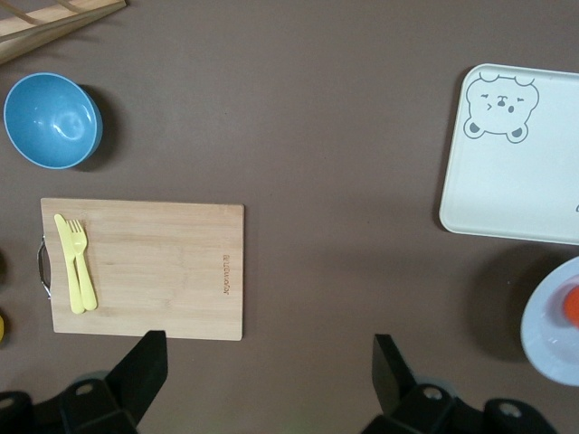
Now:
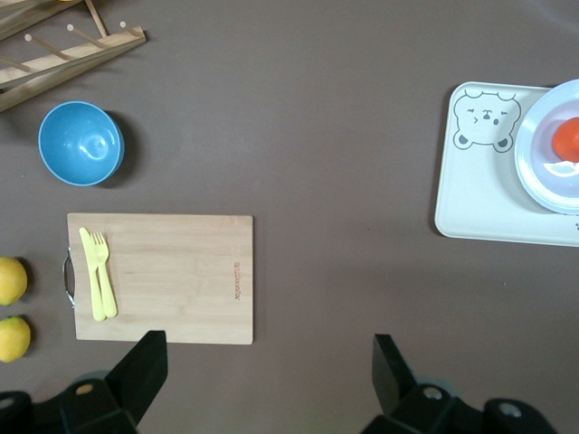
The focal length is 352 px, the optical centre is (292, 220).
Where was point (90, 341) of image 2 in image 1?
[68, 334]
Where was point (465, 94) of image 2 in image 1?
[479, 77]
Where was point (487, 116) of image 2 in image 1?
[501, 102]
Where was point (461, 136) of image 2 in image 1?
[473, 124]
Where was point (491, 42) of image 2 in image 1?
[512, 18]
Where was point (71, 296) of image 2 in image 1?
[47, 286]
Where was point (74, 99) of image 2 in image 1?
[44, 70]
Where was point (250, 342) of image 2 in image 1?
[239, 338]
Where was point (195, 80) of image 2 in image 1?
[182, 52]
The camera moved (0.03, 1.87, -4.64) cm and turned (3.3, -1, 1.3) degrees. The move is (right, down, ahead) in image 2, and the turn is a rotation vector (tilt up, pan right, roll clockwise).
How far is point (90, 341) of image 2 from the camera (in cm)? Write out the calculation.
In image 1: (68, 334)
Lens distortion: small
Corrected for the turn = (68, 334) rotated by (-3.3, 1, -1.3) degrees = (75, 361)
Shift in y = 361 - 341 = 20 px
Pixels from centre = 361 - 220 = 141 px
Depth = (focal length × move down - pixels from centre × move ahead) / shift = (352 × 1.87 - 141 × (-4.64)) / 20 = (658.24 - (-654.24)) / 20 = 1312.48 / 20 = 65.6 cm
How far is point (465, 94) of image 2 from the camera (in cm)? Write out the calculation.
In image 1: (479, 77)
Lens distortion: small
Corrected for the turn = (479, 77) rotated by (-3.3, 1, -1.3) degrees = (480, 95)
Shift in x = 480 - 465 = 15 px
Pixels from centre = 480 - 292 = 188 px
Depth = (focal length × move right - pixels from centre × move ahead) / shift = (352 × 0.03 - 188 × (-4.64)) / 15 = (10.56 - (-872.32)) / 15 = 882.88 / 15 = 58.9 cm
